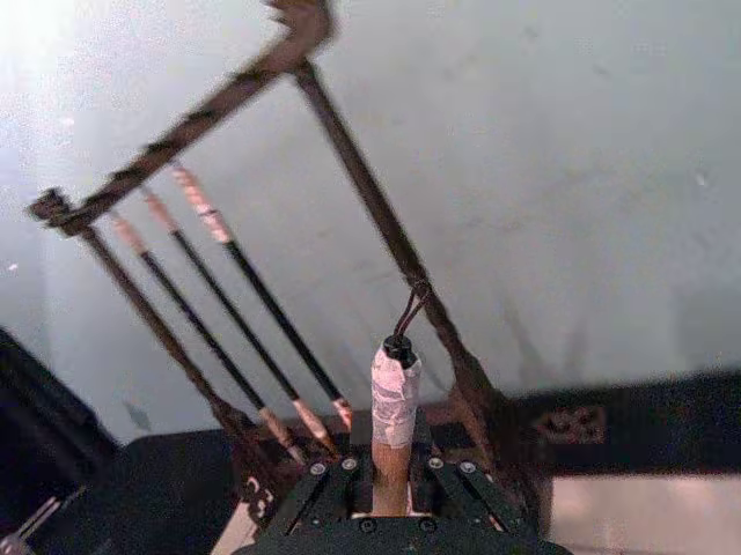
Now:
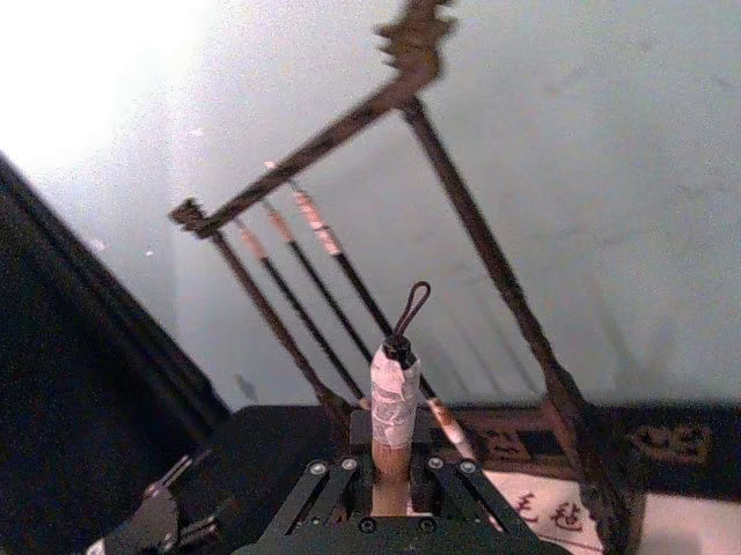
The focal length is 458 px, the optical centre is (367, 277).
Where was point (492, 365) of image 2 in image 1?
hidden
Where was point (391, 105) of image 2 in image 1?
[281, 69]
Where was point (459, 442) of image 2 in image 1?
hidden
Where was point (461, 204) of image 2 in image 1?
[360, 178]
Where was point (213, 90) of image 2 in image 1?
[84, 71]
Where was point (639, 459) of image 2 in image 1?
[545, 445]
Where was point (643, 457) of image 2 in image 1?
[547, 442]
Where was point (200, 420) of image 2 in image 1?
[81, 458]
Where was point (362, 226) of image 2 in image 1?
[260, 223]
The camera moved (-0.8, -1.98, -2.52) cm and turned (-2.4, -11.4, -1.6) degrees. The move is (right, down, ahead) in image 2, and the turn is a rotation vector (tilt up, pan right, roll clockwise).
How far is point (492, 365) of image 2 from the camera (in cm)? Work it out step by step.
Match in image 1: hidden, so can't triangulate
Estimated depth ≈ 50.3 cm
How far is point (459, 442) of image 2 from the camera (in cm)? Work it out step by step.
Match in image 1: hidden, so can't triangulate
Estimated depth ≈ 36.3 cm
